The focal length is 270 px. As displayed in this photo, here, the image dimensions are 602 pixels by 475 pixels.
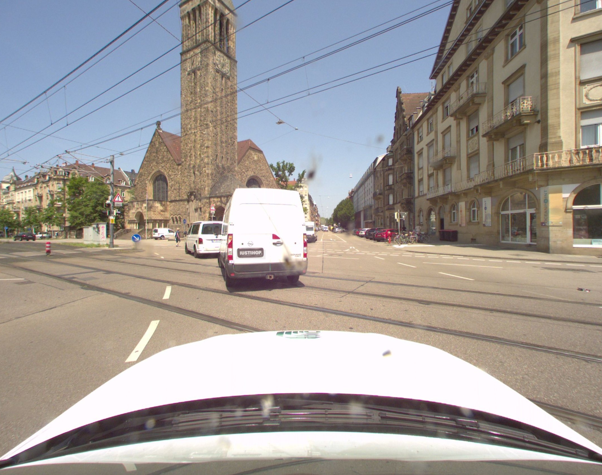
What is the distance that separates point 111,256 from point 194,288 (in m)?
12.2

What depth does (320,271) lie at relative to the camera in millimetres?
9522

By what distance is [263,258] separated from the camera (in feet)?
21.2

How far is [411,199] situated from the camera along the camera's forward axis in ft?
129

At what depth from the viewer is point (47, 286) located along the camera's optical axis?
7336 mm

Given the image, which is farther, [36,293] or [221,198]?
[221,198]

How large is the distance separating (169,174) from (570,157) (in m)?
52.0

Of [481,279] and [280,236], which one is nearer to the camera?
[280,236]

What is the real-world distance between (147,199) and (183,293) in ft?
179

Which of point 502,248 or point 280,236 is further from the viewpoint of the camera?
point 502,248

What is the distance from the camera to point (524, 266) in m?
11.7

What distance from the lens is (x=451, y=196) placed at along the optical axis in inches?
1013

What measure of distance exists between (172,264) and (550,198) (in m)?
20.2

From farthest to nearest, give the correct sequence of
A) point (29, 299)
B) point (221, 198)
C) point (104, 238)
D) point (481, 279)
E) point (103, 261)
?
point (221, 198)
point (104, 238)
point (103, 261)
point (481, 279)
point (29, 299)

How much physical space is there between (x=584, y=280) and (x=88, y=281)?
14643 mm

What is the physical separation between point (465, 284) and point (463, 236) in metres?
20.8

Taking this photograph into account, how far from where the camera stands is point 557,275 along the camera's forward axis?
903 centimetres

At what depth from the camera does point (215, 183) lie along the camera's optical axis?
4565 cm

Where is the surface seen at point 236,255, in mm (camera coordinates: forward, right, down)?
(6321, -1514, 406)

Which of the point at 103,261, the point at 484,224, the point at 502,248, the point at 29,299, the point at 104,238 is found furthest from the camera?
the point at 104,238

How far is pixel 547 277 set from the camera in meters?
8.68

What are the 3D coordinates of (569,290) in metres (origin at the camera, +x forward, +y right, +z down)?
(6.67, 6.32, 1.23)

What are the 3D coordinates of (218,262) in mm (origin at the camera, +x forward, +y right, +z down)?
(12277, -3775, 1112)
